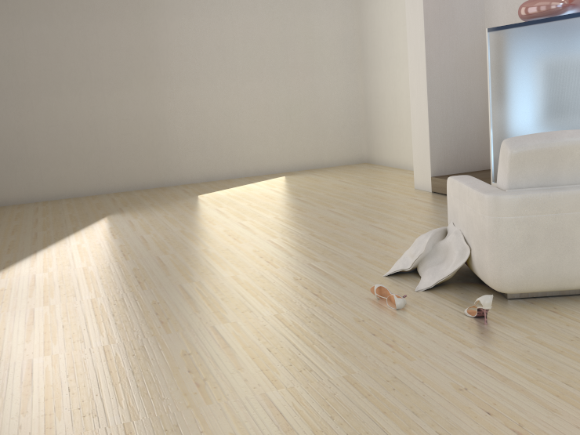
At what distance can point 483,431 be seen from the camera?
2395 mm

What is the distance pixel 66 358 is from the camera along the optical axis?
3319mm

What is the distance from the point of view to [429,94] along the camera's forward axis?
7.06 m

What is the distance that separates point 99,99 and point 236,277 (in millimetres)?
5183

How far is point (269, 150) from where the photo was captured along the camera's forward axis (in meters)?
9.74

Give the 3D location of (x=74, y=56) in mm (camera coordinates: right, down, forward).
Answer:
(-2734, -2041, 8673)

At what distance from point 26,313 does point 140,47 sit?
560 centimetres

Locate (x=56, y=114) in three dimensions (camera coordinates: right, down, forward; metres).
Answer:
(-2.97, -1.32, 8.71)

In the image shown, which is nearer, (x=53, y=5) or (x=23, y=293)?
(x=23, y=293)

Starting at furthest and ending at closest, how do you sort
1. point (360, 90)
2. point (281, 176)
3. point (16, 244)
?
point (360, 90)
point (281, 176)
point (16, 244)

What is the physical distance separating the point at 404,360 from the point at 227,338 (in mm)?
893

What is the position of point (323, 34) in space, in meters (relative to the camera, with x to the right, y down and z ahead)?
(0.47, -2.58, 9.76)

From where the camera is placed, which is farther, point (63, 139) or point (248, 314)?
point (63, 139)

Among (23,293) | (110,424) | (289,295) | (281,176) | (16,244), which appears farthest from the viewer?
(281,176)

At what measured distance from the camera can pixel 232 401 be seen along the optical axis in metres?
2.74

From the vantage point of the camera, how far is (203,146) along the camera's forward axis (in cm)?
942

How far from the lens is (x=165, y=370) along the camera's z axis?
3096 mm

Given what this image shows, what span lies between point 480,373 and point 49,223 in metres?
5.39

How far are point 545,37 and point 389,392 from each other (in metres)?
3.71

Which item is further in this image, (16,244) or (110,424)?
(16,244)

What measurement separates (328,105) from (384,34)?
1.31m

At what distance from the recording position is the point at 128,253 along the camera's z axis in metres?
5.47

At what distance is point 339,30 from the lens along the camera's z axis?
9827mm
